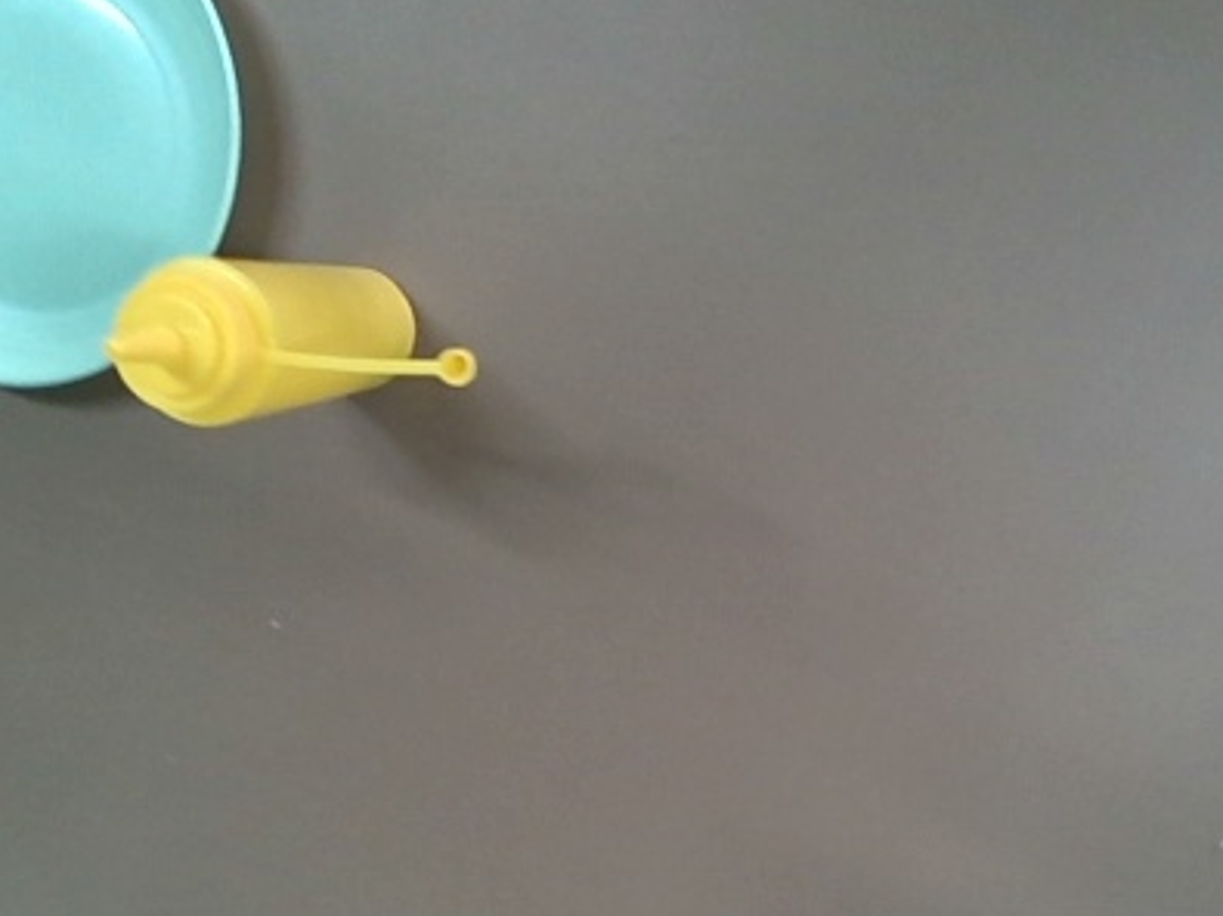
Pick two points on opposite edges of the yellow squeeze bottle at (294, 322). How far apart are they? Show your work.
True span ≈ 4.3 cm
Edges: (294, 264), (294, 406)
Span in the image = 406 - 264 = 142 px
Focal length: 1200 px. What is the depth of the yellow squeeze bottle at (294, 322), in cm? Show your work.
Distance from the camera = focal length * true span / span in the image = 1200 * 4.3 / 142 = 36.3 cm
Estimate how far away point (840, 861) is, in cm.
47.3
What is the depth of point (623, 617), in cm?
47.1
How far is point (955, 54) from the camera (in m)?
0.413
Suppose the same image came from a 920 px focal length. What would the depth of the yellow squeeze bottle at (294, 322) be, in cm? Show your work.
Distance from the camera = focal length * true span / span in the image = 920 * 4.3 / 142 = 27.9 cm
